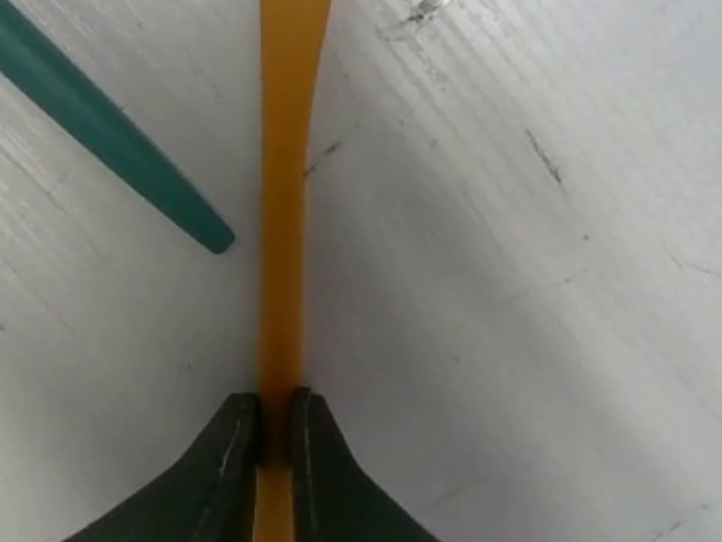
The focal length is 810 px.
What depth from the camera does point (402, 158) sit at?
0.134m

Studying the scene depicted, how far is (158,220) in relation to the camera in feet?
0.439

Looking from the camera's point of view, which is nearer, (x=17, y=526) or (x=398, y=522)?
(x=398, y=522)

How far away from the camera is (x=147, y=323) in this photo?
0.457 ft

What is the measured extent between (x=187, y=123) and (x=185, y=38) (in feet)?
0.042

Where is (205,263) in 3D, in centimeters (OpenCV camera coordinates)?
(-2.6, -0.1, 13.7)

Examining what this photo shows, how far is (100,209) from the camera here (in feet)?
0.434

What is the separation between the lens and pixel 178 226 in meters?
0.134

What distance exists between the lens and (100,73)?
0.412ft

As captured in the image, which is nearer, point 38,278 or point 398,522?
point 398,522

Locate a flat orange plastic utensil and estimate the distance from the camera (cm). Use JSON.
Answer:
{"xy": [298, 63], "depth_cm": 12.7}

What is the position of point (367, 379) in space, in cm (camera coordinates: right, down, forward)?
(0.1, 2.0, 14.6)

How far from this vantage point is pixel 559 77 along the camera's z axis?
0.132 m

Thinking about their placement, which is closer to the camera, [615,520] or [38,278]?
[38,278]

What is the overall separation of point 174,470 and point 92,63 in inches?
2.57

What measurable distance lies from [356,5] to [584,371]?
0.248 feet

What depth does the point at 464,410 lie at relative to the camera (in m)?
0.150

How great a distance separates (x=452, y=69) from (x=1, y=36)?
70 mm
